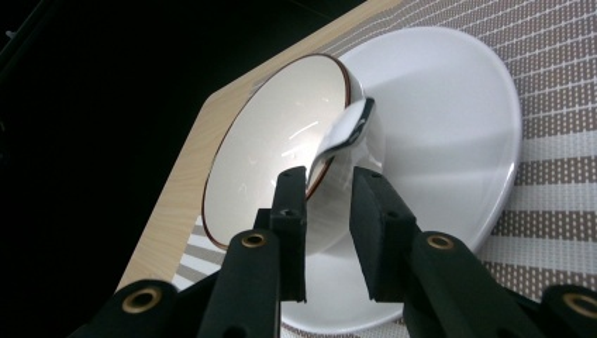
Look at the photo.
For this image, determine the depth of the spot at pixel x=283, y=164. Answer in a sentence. The range from the camera to the spot at pixel x=283, y=164 is 208 mm.
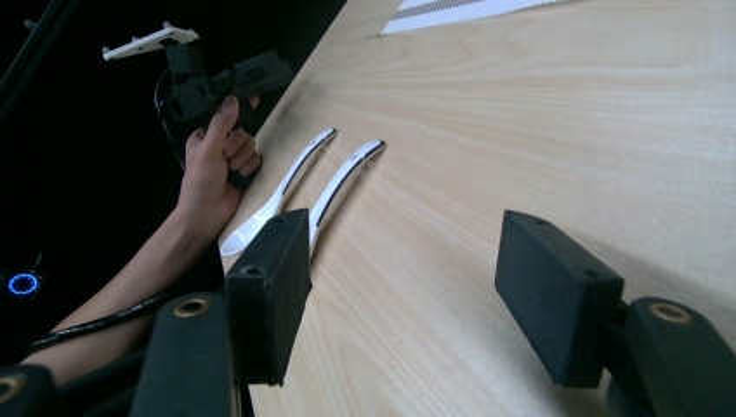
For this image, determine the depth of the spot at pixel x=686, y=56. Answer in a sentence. The range from the camera to the spot at pixel x=686, y=56 is 125 mm.
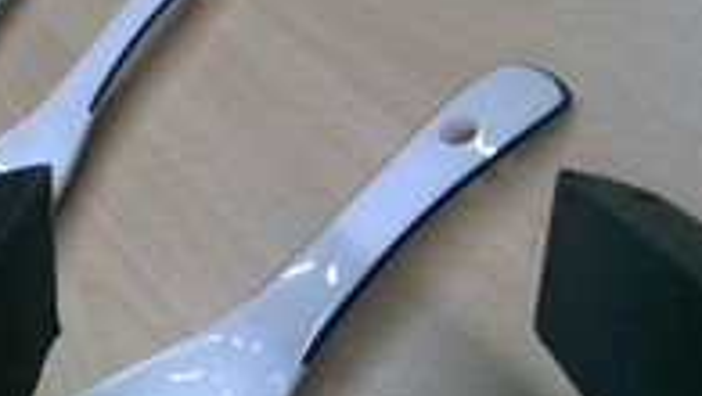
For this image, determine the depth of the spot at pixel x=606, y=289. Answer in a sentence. The range from the camera to the spot at pixel x=606, y=289 is 91 mm.
